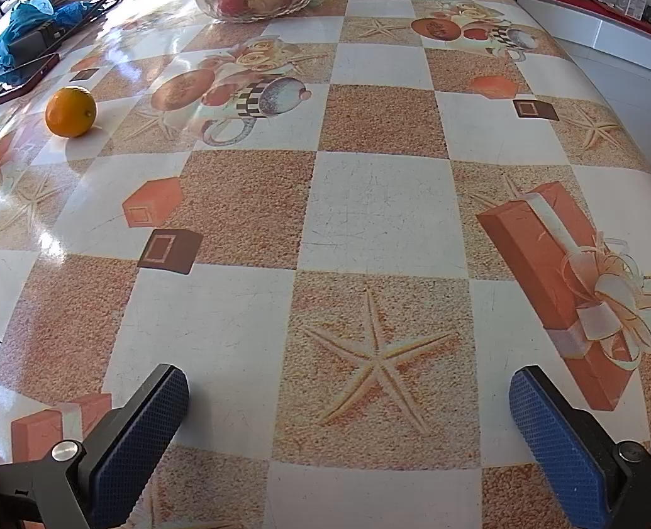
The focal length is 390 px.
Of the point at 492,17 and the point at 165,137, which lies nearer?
the point at 165,137

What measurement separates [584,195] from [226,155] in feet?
0.56

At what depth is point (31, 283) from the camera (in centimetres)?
13.9

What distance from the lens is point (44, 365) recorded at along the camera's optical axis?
0.12 meters

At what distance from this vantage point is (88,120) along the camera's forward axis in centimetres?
19.4

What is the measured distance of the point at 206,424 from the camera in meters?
0.11

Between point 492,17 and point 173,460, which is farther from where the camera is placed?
point 492,17

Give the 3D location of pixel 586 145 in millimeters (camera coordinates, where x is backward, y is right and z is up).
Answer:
(-168, 140, 64)

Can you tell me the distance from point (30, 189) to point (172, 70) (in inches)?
5.15

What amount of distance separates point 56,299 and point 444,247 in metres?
0.16

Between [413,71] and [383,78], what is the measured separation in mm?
23

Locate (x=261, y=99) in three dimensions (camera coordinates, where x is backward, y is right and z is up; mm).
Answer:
(-205, -37, 93)

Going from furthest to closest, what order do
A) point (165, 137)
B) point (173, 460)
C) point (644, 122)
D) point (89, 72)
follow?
point (644, 122) → point (89, 72) → point (165, 137) → point (173, 460)

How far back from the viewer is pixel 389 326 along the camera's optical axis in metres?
0.12

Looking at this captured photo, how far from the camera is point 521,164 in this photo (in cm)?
16.3

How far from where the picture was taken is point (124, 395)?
0.11 meters

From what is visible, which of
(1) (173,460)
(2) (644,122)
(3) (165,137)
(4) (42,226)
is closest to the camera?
(1) (173,460)

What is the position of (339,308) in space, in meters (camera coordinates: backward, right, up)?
(-0.128, 0.005, -0.015)

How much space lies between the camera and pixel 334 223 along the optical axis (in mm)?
149

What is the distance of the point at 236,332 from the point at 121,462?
6.0 cm

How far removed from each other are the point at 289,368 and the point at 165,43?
30.4cm

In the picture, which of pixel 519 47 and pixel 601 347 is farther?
pixel 519 47

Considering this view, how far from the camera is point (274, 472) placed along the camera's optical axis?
9.9 cm
